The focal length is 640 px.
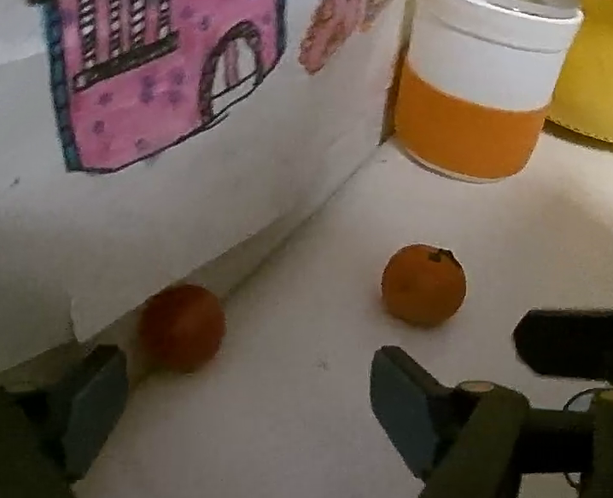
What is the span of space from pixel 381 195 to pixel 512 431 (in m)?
0.202

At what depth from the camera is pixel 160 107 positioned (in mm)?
133

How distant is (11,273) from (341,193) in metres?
0.186

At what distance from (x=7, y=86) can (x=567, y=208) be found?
10.92 inches

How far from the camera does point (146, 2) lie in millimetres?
116

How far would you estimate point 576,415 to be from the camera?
9.6 centimetres

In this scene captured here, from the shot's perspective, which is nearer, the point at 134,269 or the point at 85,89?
the point at 85,89

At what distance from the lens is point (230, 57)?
0.147m

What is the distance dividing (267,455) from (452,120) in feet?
0.610

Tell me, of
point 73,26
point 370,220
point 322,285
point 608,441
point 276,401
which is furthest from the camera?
point 370,220

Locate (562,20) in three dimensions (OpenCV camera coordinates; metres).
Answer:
(0.118, -0.101, 0.258)

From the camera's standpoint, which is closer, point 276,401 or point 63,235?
point 63,235

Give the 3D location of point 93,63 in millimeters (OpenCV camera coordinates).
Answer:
(-40, -35, 112)

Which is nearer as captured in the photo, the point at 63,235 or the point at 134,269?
the point at 63,235

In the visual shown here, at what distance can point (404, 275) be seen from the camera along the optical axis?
0.705 ft

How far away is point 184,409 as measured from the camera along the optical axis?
176 mm

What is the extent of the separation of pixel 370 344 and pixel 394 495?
2.29 inches

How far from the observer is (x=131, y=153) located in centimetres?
13.1

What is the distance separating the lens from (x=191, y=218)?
0.516ft

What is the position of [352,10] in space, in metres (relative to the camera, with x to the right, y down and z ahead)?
(0.016, -0.078, 0.198)

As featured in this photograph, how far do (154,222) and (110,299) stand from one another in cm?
2.1

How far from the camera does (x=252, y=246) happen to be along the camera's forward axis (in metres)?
0.221

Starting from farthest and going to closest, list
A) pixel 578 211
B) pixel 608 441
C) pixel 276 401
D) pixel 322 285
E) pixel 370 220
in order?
1. pixel 578 211
2. pixel 370 220
3. pixel 322 285
4. pixel 276 401
5. pixel 608 441
